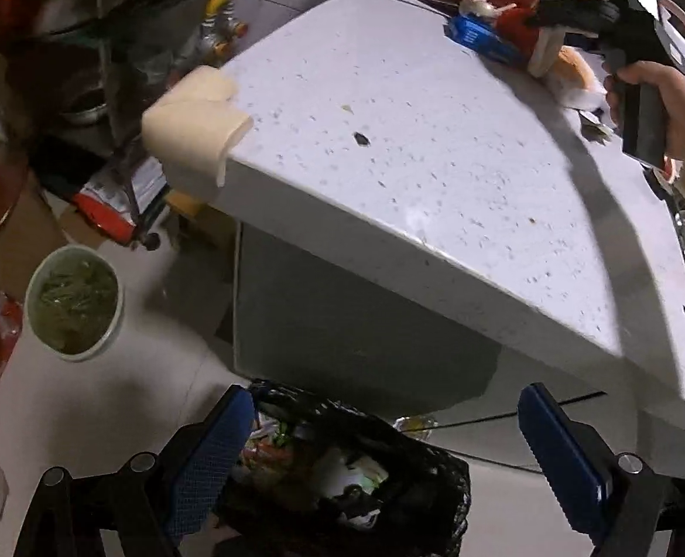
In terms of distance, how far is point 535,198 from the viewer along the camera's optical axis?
0.222m

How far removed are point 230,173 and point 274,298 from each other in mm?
203

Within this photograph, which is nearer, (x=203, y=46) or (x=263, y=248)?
(x=263, y=248)

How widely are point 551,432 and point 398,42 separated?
1.019 ft

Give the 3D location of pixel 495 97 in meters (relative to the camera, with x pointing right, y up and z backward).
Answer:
(0.131, 0.165, -0.273)

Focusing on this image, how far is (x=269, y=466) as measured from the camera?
69.7 centimetres

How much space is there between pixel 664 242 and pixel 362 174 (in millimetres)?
386

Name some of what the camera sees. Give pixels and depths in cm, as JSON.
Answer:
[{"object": "bag", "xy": [350, 489], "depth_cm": 71.1}]

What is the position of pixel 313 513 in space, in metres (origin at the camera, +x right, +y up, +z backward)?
(-0.079, -0.509, -0.669)

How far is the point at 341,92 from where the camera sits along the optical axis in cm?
20.6

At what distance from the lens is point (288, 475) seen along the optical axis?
69.8 cm

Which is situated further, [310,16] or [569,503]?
[310,16]

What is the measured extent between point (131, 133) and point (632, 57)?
0.816m

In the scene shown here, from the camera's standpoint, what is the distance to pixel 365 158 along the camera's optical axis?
7.28 inches

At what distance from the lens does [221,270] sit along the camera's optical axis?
37.37 inches

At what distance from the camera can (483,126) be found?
0.788 ft

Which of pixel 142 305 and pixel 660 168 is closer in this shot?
pixel 660 168

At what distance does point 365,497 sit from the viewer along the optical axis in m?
0.709
